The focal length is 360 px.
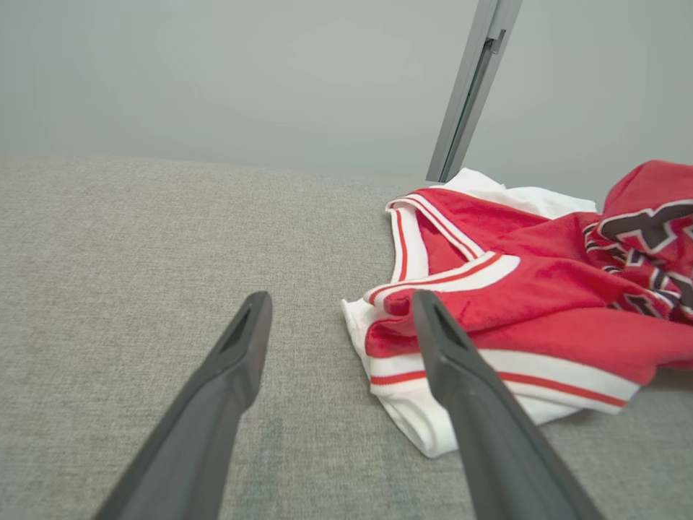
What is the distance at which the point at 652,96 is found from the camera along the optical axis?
1.999 ft

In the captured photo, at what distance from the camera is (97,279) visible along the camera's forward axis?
193 mm

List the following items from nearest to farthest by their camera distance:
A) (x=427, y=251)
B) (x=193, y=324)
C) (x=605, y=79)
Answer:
(x=193, y=324)
(x=427, y=251)
(x=605, y=79)

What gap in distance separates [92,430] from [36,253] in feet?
0.423

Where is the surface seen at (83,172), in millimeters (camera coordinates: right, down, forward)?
(-227, -76, 305)

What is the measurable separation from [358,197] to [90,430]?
0.804 feet

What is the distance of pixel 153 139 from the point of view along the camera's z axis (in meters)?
0.591

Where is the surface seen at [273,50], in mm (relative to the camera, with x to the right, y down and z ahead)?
(-108, -311, 525)

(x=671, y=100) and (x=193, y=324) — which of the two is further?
(x=671, y=100)

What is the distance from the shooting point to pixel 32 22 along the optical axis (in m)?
0.469

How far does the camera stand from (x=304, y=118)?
592 millimetres

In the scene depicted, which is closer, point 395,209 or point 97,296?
point 97,296

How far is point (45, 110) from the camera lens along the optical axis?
0.545m

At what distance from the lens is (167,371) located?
0.156 metres

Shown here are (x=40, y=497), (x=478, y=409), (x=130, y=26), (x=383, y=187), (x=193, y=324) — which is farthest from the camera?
(x=130, y=26)

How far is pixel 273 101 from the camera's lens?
57.2 cm

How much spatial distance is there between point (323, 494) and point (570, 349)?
0.114 metres

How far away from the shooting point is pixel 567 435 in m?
0.156

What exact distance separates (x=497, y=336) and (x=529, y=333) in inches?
0.54

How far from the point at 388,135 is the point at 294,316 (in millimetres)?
511

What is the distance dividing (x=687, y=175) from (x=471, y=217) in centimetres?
12.9

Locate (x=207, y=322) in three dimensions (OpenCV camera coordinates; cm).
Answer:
(-6.9, 3.1, 17.9)
